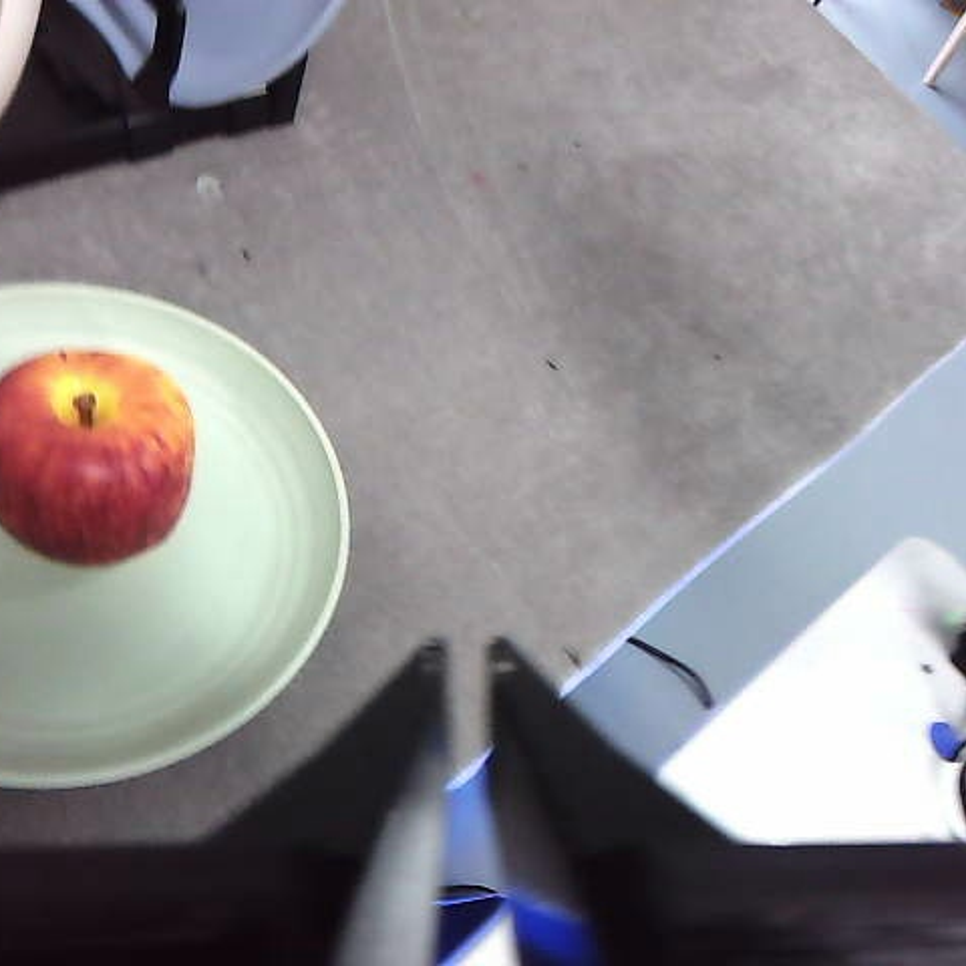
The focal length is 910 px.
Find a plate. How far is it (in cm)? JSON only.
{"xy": [214, 645], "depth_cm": 34.3}
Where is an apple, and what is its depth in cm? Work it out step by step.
Pixel: (83, 455)
Edge pixels: (85, 351), (85, 564)
Span in the image = 564 - 351 = 213 px
True span ≈ 7.4 cm
Depth = focal length · true span / span in the image = 910 · 7.4 / 213 = 31.6 cm
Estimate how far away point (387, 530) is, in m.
0.400
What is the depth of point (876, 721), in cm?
43.8
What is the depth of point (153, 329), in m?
0.383
